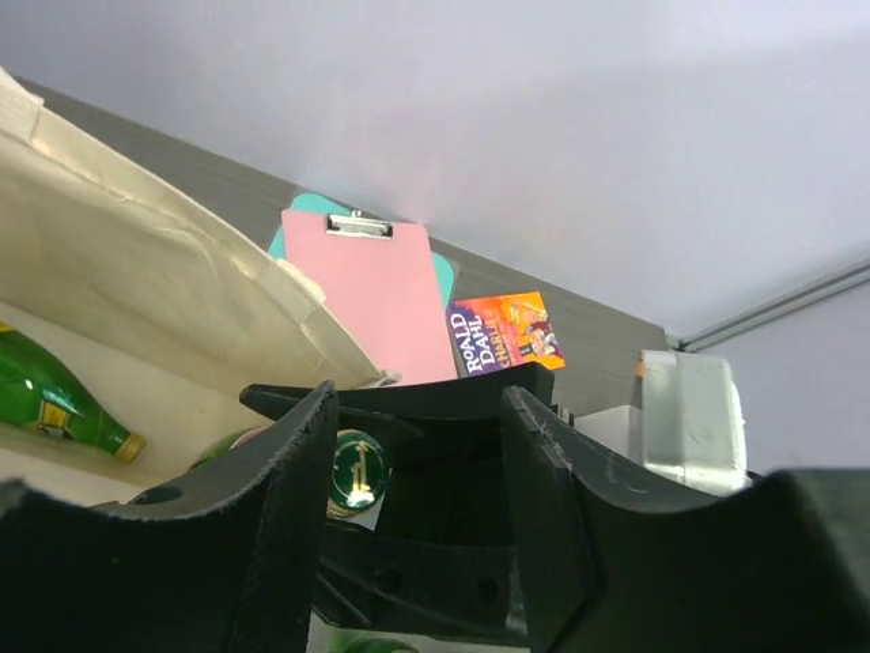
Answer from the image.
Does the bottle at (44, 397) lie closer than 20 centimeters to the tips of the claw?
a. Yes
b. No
b
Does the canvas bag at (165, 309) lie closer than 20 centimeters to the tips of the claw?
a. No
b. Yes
a
